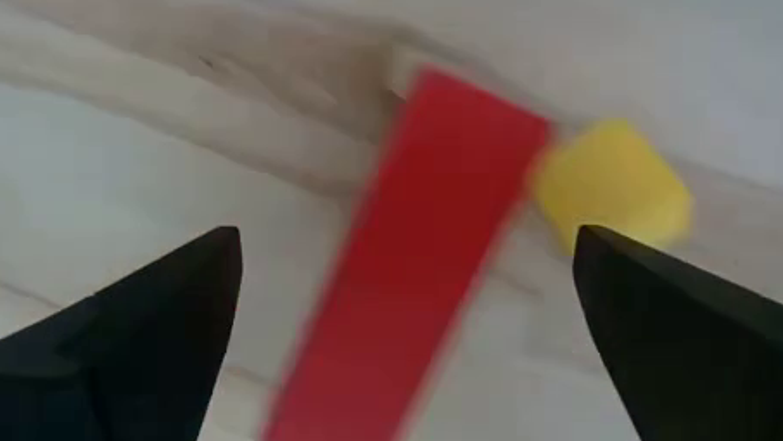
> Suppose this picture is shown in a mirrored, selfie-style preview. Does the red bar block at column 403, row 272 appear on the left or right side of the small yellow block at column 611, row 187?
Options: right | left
right
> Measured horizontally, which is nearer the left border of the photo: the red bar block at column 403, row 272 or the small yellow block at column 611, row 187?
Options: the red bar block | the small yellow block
the red bar block
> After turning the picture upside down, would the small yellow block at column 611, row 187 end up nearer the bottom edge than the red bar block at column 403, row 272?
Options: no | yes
yes
